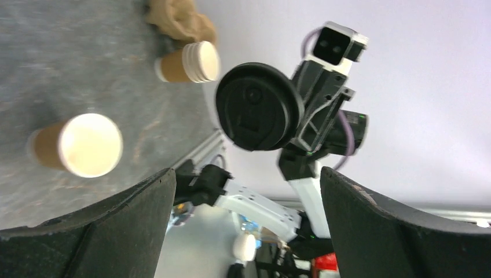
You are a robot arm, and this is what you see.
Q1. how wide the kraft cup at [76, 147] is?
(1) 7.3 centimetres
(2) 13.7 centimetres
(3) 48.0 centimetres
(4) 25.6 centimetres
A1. (1)

